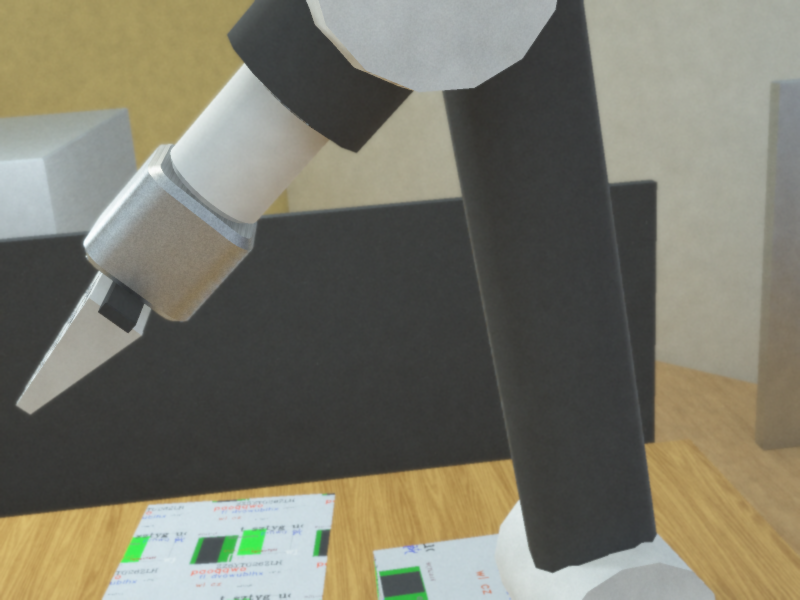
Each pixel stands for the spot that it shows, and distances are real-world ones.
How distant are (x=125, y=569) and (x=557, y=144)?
2.305ft

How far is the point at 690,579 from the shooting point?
509 millimetres

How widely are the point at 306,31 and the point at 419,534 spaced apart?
2.299ft

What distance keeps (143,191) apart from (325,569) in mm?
615

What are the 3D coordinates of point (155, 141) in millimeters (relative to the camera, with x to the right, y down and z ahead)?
(-1142, -740, 4466)

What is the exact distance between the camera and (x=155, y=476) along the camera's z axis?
4.037 ft

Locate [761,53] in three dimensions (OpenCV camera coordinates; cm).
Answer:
(116.5, -79.4, 308.1)

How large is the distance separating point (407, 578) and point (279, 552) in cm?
20.6

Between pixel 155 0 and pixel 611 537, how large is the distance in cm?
429.7

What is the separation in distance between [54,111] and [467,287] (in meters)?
3.391

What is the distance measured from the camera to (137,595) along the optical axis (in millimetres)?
906

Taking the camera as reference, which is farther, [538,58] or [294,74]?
[538,58]

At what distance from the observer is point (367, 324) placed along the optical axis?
3.945ft

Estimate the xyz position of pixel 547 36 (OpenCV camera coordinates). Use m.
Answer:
(0.066, -0.118, 0.427)

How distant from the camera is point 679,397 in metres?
3.333

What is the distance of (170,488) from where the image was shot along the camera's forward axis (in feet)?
4.060

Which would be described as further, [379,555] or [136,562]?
[136,562]

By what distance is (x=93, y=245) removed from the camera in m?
0.402

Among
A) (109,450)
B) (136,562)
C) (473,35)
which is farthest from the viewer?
(109,450)

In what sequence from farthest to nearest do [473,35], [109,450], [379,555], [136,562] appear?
[109,450] > [136,562] > [379,555] > [473,35]

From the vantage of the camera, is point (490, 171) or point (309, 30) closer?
point (309, 30)

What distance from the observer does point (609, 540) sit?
0.509 meters

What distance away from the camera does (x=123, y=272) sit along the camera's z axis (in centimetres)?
40.4
